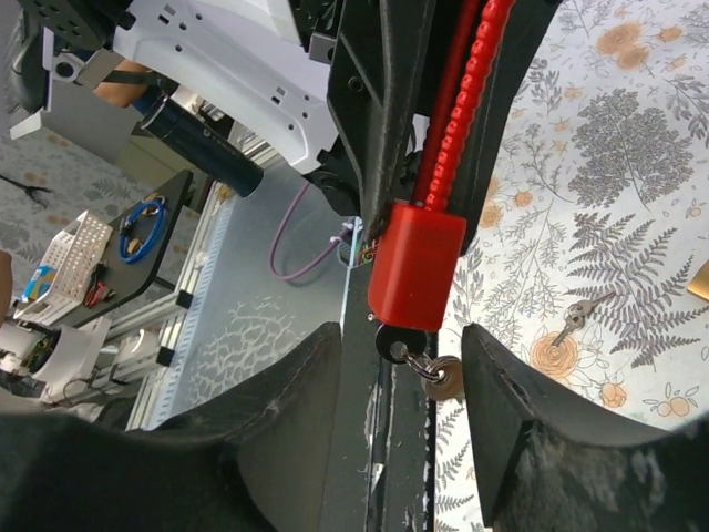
- Camera-to-pixel (545, 262) range?
A) 25.8 centimeters B) 42.6 centimeters
- B) 42.6 centimeters
- Which object lies further away from the lens, pixel (586, 229) or pixel (305, 305)?
A) pixel (305, 305) B) pixel (586, 229)
- A) pixel (305, 305)
- What's the length of the vector from pixel (34, 164) to pixel (586, 229)?
A) 455.1 centimeters B) 775.7 centimeters C) 267.0 centimeters
- C) 267.0 centimeters
- How far off is pixel (34, 164) from whoever took this picture?
A) 522.0 centimeters B) 241.6 centimeters
- B) 241.6 centimeters
- Could you estimate how far pixel (398, 243) is from the camera?
A) 45.3 centimeters B) 23.5 centimeters C) 6.3 centimeters D) 12.2 centimeters
- D) 12.2 centimeters
- Find the distance between pixel (215, 339) and the camera.
A) 39.8 centimeters B) 74.8 centimeters
- B) 74.8 centimeters
